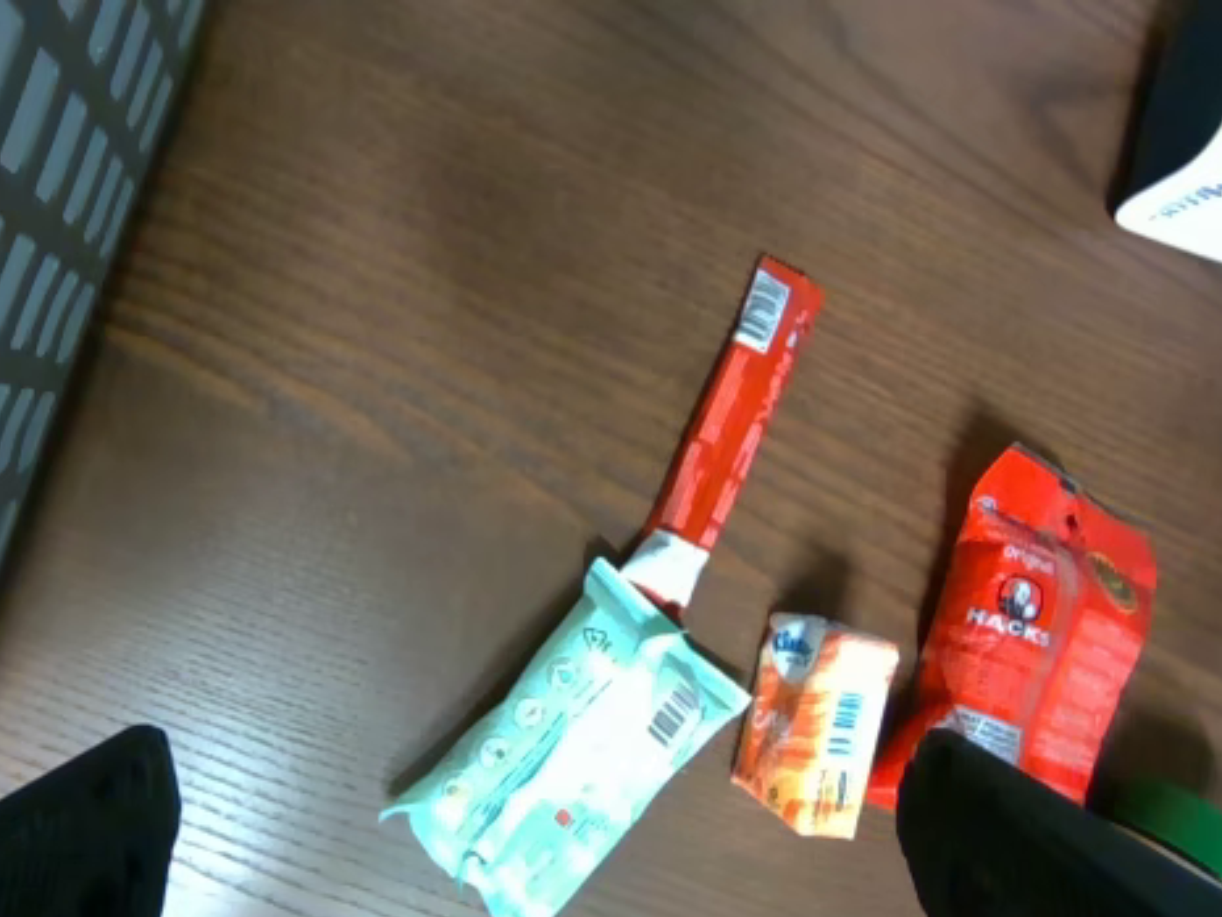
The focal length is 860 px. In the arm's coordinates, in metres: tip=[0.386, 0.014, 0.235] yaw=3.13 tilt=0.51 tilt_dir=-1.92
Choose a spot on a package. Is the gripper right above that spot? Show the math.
Package: at (1041, 616)
Spot straight below the gripper: (413, 574)
Error right in the picture: about 0.241 m
Error up in the picture: about -0.014 m
Picture right, in the arm's axes = (cos(yaw), sin(yaw)) = (cos(3.13), sin(3.13)) = (-1.000, 0.012)
Picture up, in the arm's axes = (-sin(yaw), cos(yaw)) = (-0.012, -1.000)
Move = error right * picture right + error up * picture up = 0.241 * (-1.000, 0.012) + (-0.014) * (-0.012, -1.000) = (-0.241, 0.017) m
Target = tip + move = (0.386, 0.014) + (-0.241, 0.017) = (0.145, 0.031) m
Length of the move = sqrt((-0.241)^2 + 0.017^2) = 0.242 m
Lined up (within 0.02 m)? 0.242 >= 0.02, so no
